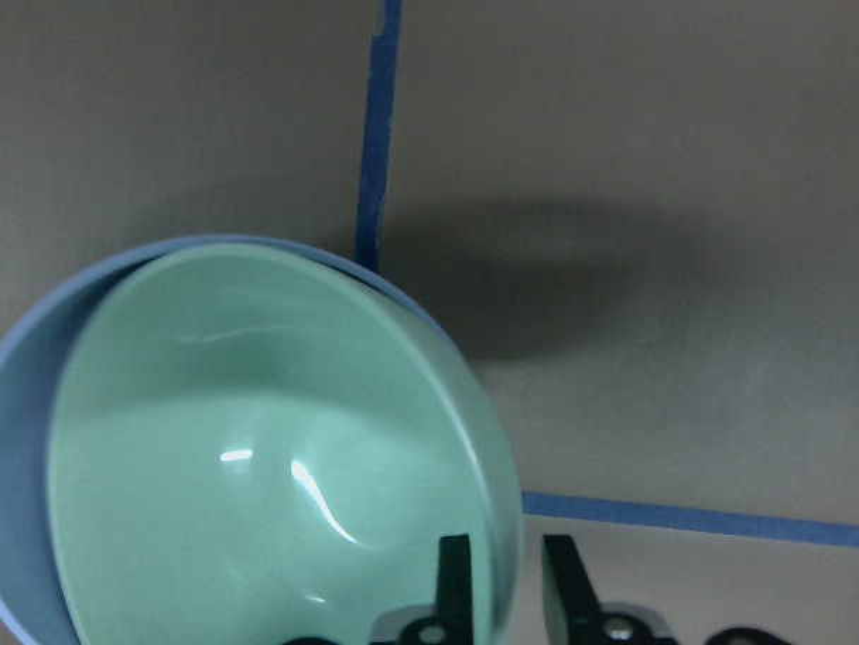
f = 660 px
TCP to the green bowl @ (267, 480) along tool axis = 8.3 centimeters
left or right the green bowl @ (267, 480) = left
